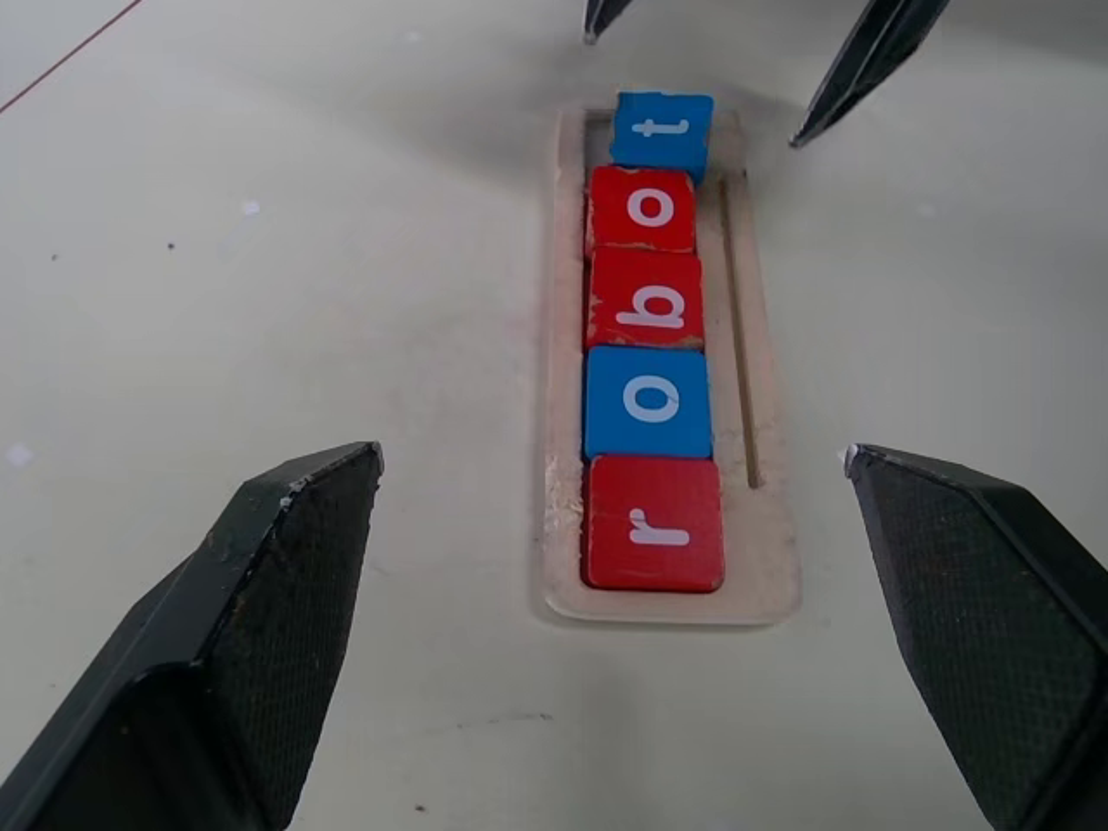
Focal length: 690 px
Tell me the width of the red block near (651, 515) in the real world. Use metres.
0.030
